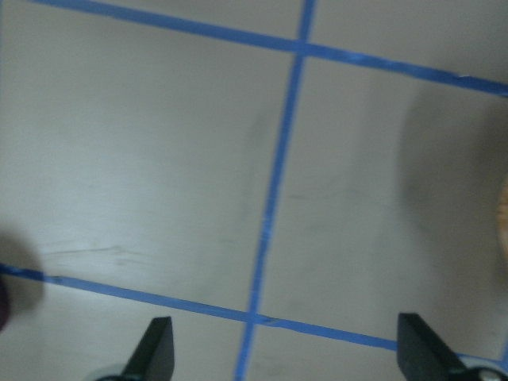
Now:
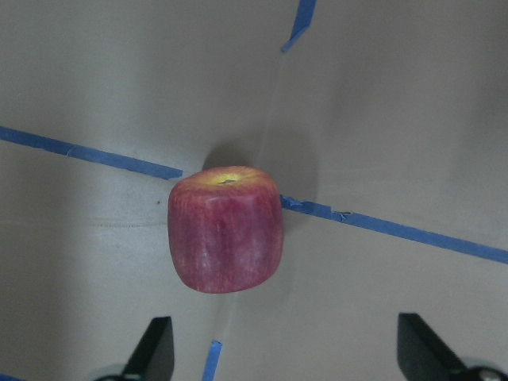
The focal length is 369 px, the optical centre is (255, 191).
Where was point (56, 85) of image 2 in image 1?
out of view
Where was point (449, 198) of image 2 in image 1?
[130, 260]
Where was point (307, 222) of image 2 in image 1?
[26, 284]
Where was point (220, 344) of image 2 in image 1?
out of view
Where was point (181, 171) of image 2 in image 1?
out of view
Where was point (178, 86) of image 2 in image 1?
out of view
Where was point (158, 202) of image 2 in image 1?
out of view
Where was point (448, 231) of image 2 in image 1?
[137, 286]
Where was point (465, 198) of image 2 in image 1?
[141, 259]
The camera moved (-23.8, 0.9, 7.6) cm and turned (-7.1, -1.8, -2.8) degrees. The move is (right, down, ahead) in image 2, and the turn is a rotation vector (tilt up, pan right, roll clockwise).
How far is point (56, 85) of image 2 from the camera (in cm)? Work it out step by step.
Match in image 1: out of view, so can't triangulate
Estimated depth ≈ 25.3 cm
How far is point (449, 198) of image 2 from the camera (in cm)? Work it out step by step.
Match in image 1: (130, 260)
Lens distortion: small
Corrected for the turn = (130, 260) rotated by (7.1, 1.8, 2.8) degrees = (142, 207)
Shift in x = 142 − 449 = -307 px
Pixels from centre = 142 − 255 = -113 px
Depth = (focal length × move right − pixels from centre × move ahead) ÷ shift = (369 × (-23.8) − (-113) × 7.6) ÷ (-307) = (-8782.2 − (-858.8)) ÷ (-307) = -7923.4 ÷ (-307) = 25.8 cm
